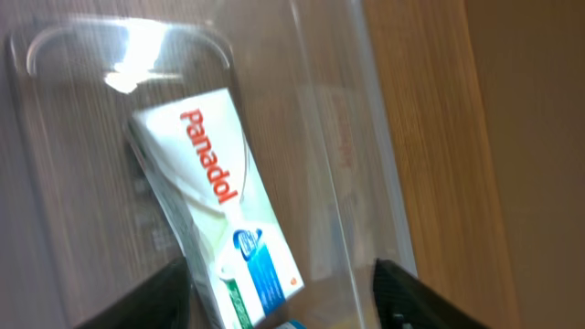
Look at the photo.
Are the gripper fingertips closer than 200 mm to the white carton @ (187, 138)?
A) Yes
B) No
A
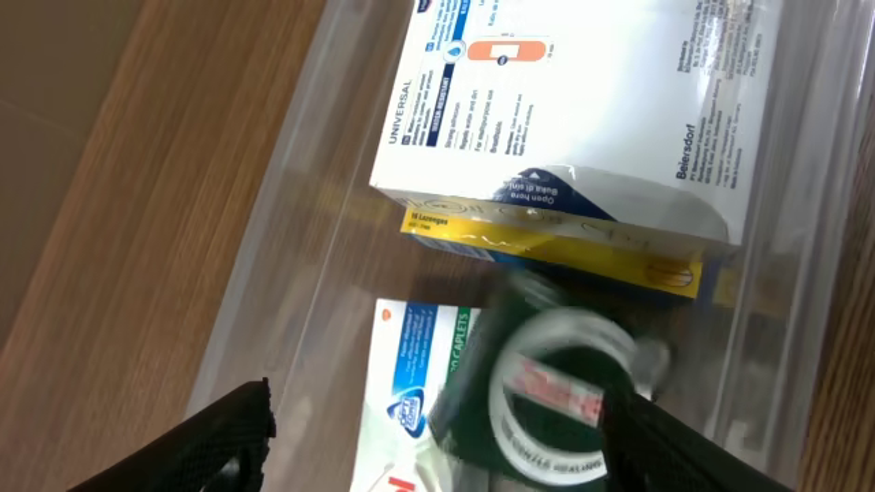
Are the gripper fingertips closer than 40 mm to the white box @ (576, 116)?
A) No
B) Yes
A
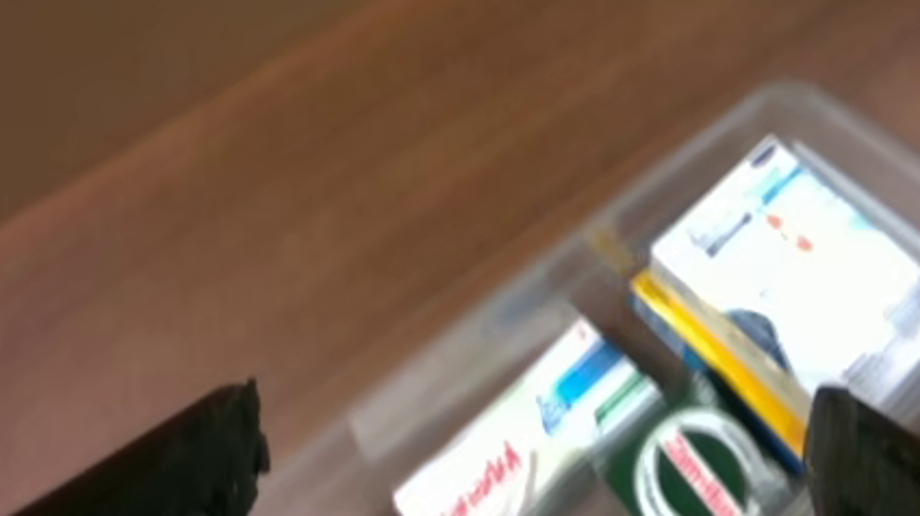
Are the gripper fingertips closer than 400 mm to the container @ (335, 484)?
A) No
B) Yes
B
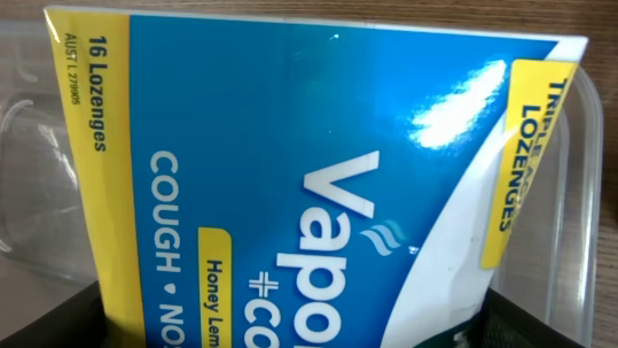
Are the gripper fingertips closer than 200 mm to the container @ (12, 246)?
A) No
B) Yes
A
